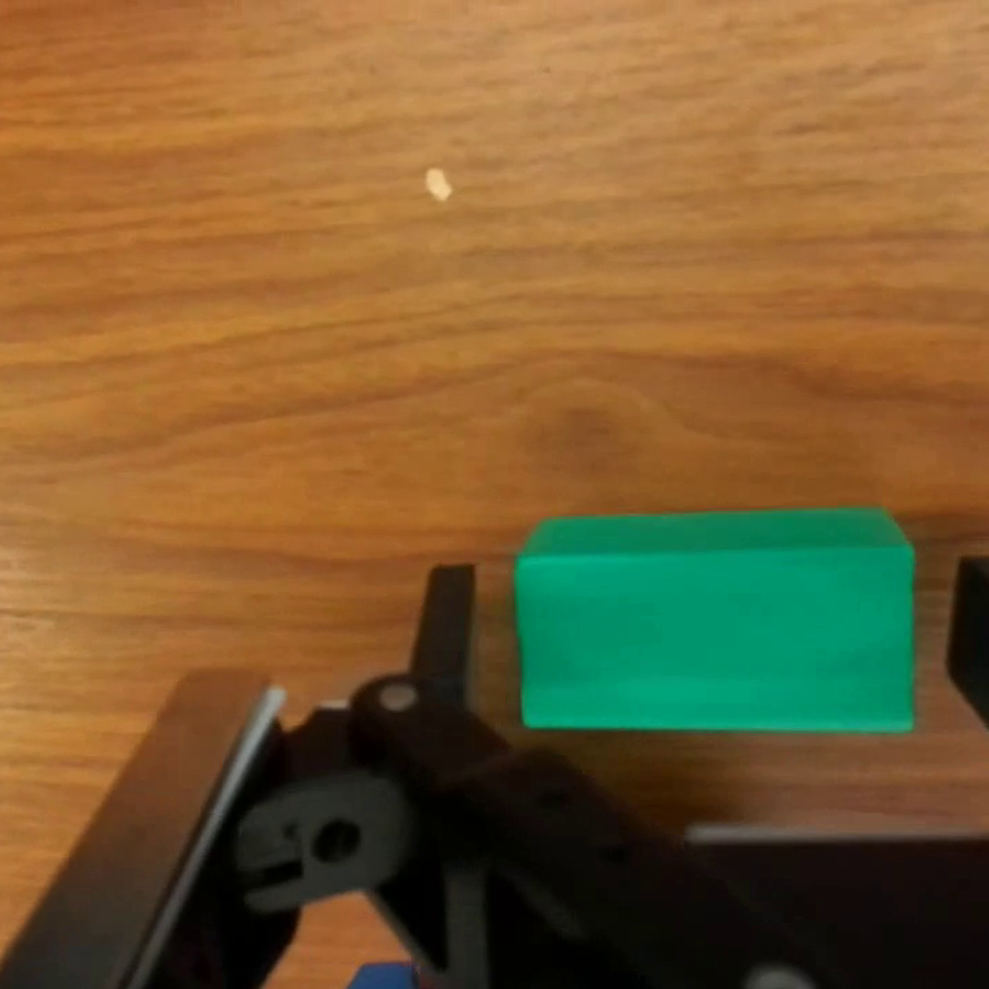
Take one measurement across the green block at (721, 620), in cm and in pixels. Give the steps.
Real size ≈ 6.0 cm
Edges: (518, 620), (912, 620)
Apparent size = 912 - 518 = 394 px
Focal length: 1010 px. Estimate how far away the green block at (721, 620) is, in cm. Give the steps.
Distance from the camera = focal length × real size / apparent size = 1010 × 6.0 / 394 = 15.4 cm
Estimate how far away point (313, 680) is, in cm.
20.2
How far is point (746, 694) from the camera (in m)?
0.156
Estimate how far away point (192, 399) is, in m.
0.196
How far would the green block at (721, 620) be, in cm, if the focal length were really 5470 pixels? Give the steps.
Distance from the camera = focal length × real size / apparent size = 5470 × 6.0 / 394 = 83.3 cm
